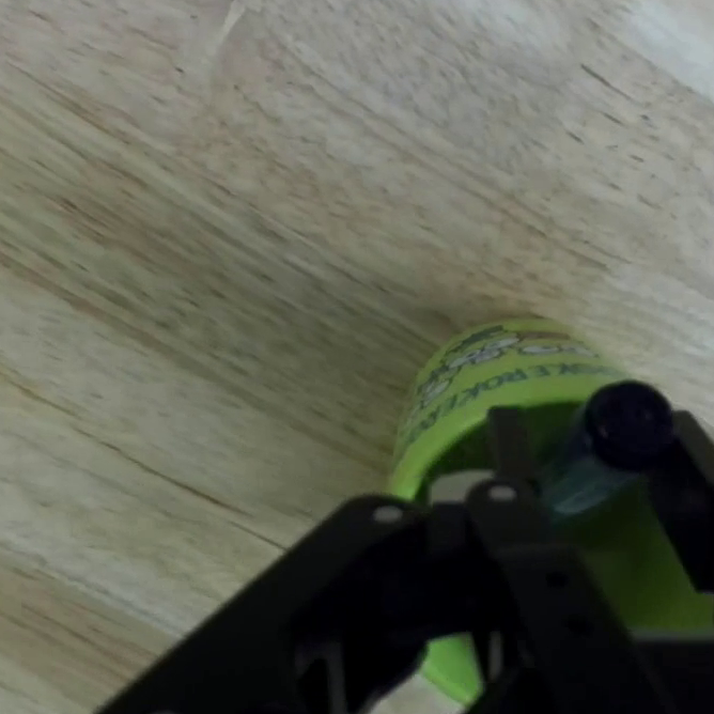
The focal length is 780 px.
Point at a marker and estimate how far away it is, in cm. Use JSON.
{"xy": [629, 424], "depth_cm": 15.8}
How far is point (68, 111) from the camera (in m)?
0.24
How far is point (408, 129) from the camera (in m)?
0.25
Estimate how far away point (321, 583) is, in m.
0.10
